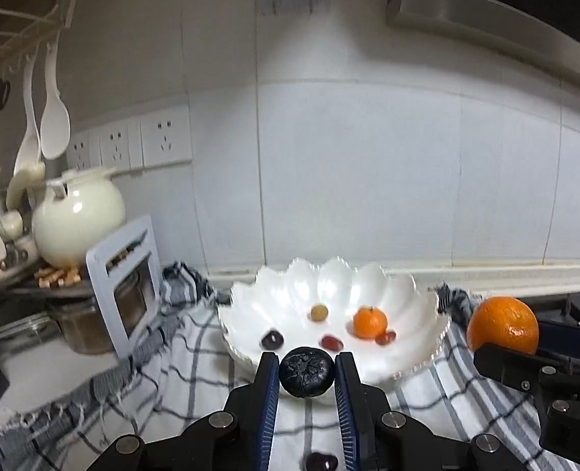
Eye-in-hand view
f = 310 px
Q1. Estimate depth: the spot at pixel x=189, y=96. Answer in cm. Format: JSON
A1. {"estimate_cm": 44.5}

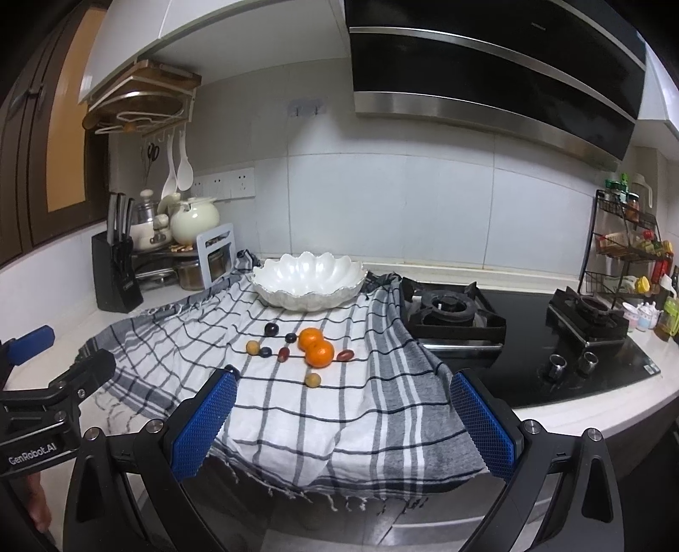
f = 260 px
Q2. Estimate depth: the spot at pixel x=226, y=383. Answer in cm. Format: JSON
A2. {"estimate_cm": 10.2}

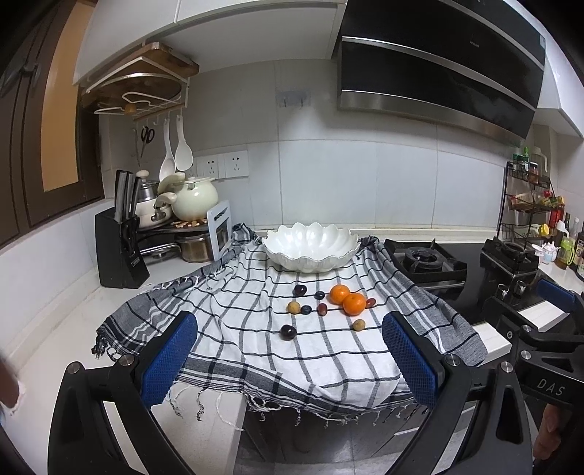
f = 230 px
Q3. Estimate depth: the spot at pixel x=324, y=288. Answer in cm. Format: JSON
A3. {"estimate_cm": 52.9}

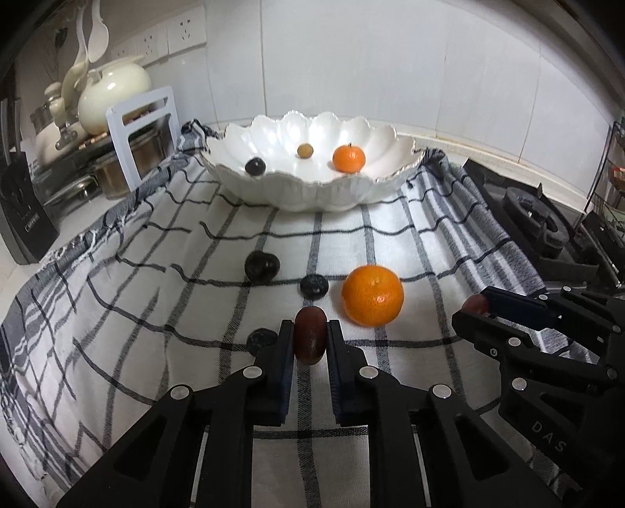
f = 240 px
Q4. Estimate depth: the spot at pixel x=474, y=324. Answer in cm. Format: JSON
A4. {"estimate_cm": 10.9}

